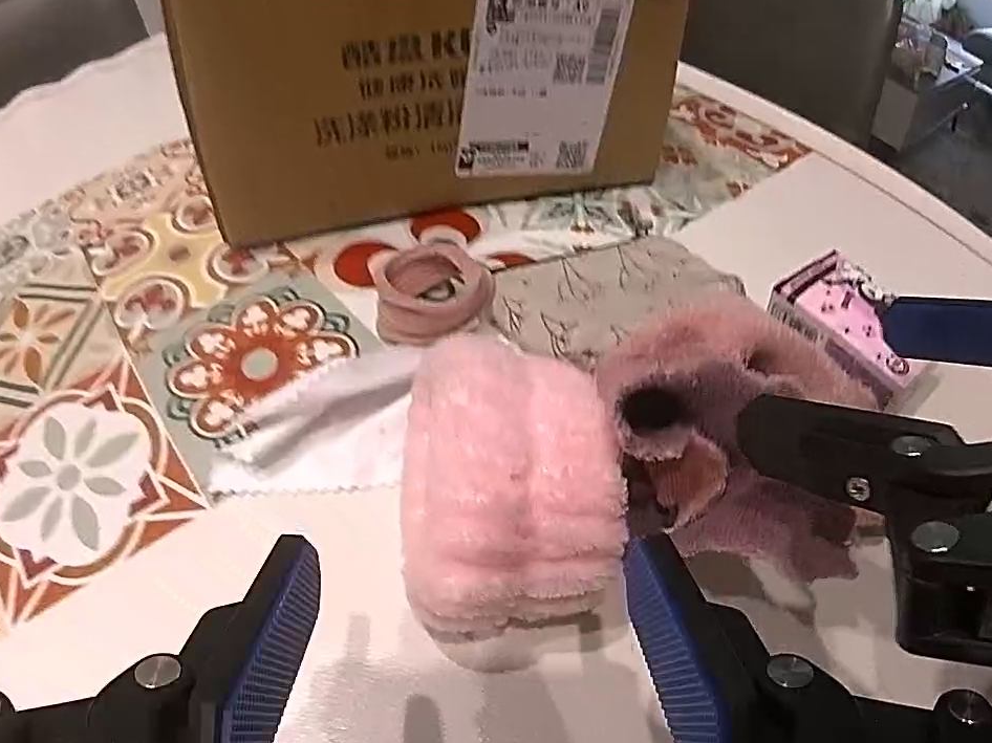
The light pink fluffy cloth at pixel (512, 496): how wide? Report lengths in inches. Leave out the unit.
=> 2.2
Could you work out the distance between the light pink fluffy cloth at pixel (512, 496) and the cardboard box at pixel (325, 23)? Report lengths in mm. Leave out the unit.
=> 194
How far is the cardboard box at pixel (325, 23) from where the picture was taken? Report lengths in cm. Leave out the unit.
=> 22.1
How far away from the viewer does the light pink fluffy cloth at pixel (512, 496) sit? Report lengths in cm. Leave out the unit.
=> 14.8
